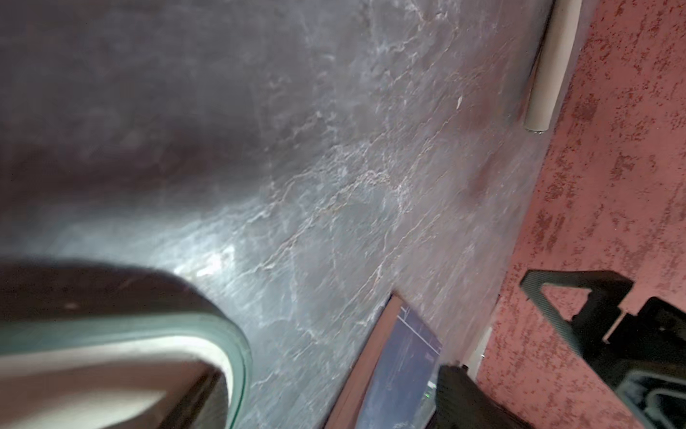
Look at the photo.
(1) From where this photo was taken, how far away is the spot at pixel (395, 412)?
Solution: approximately 27.1 centimetres
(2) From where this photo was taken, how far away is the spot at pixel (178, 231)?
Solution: approximately 8.0 centimetres
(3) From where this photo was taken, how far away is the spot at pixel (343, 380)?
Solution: approximately 19.8 centimetres
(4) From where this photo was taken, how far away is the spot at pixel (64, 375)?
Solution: approximately 6.6 centimetres
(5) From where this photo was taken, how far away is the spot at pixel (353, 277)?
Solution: approximately 16.4 centimetres
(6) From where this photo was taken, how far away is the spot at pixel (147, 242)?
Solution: approximately 7.5 centimetres
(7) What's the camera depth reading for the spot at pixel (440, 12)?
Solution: approximately 14.6 centimetres
